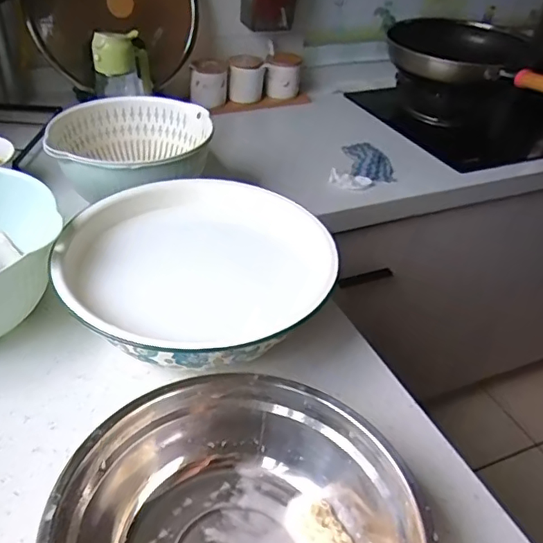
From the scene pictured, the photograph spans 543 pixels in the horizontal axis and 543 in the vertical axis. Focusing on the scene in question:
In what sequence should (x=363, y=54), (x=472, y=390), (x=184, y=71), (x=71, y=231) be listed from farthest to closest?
(x=472, y=390) > (x=363, y=54) > (x=184, y=71) > (x=71, y=231)

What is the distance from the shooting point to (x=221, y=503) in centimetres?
41.9

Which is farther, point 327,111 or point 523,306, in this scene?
point 523,306

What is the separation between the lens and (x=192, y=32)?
1123 millimetres

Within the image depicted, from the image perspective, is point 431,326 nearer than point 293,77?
No

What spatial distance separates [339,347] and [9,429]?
0.33 m

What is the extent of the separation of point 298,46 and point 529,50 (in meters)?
0.56

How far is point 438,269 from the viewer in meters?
1.23

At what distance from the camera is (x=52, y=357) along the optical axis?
0.52 metres

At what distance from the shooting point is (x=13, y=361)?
1.689ft

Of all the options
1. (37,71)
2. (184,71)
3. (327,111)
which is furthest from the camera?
(327,111)

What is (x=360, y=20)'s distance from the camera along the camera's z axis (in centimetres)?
134.9

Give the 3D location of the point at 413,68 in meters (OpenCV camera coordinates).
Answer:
(0.297, -0.425, 1.160)

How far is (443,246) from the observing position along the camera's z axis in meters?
1.16

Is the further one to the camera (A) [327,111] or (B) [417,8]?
(B) [417,8]

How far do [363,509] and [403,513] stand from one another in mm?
72

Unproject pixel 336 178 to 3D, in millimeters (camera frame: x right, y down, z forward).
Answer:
(116, -165, 968)

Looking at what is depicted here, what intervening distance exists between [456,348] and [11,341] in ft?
4.10

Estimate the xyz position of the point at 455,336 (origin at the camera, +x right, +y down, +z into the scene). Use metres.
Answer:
(0.494, 0.178, 1.456)

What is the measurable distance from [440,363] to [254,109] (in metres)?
0.85

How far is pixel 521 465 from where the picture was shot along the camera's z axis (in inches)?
58.91

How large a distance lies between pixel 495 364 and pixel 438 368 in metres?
0.21

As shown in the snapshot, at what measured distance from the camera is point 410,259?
1152mm
